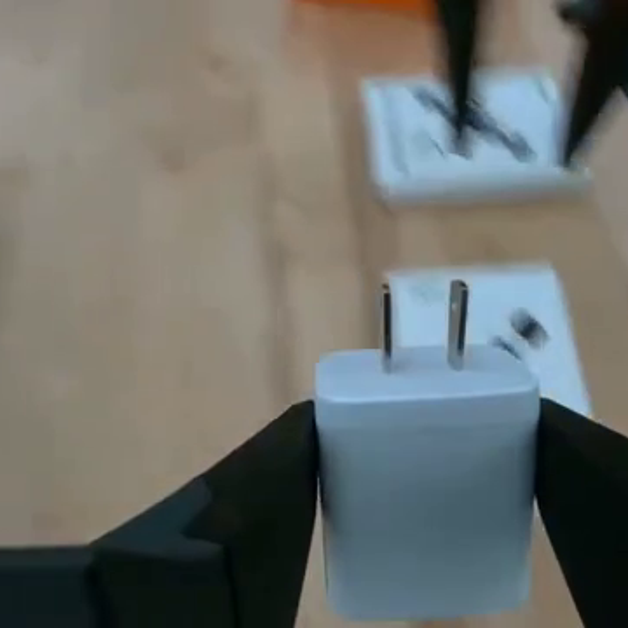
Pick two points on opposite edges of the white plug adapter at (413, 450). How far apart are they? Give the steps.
Real size ≈ 3.6 cm
Opposite edges: (320, 450), (534, 450)
Size in the image = 534 - 320 = 214 px
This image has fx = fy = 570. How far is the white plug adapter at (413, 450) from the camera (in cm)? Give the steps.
Distance from the camera = focal length * real size / size in the image = 570 * 3.6 / 214 = 9.6 cm
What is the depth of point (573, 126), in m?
0.188
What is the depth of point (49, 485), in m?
0.245
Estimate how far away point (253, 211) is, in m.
0.315
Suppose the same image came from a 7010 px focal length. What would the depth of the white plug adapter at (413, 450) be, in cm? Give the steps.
Distance from the camera = focal length * real size / size in the image = 7010 * 3.6 / 214 = 117.9 cm
